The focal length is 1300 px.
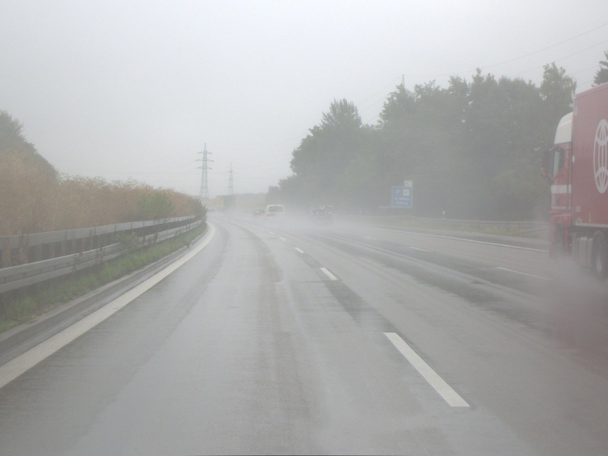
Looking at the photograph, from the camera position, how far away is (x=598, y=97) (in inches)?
1090

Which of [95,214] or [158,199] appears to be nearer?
[95,214]

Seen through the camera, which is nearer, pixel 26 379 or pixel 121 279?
pixel 26 379

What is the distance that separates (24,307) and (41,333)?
2.32 m

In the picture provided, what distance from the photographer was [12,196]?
63.8 feet

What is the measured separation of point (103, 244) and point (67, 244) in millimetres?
1059

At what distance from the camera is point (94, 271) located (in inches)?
970

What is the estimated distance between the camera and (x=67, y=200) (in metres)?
25.8

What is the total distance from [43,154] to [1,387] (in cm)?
1377

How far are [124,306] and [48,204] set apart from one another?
5.86m

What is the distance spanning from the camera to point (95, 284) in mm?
23664

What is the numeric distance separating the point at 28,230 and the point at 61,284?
3.79ft

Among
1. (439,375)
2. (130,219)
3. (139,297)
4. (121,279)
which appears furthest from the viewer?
(130,219)

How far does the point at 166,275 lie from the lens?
29.5 metres

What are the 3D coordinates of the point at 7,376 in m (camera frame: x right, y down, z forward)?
(-2.69, 1.34, 11.79)

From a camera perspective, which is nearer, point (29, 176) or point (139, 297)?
point (139, 297)

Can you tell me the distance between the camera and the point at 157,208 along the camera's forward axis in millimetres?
45798

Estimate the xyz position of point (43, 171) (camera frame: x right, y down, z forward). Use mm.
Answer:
(-4942, -1055, 24679)

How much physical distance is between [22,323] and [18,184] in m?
6.02

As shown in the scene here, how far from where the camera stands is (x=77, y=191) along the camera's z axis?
28.1 meters

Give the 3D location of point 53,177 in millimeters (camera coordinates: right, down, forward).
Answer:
(-4777, -965, 24808)

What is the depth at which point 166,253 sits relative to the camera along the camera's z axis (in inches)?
1379

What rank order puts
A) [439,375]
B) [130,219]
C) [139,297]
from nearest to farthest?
1. [439,375]
2. [139,297]
3. [130,219]
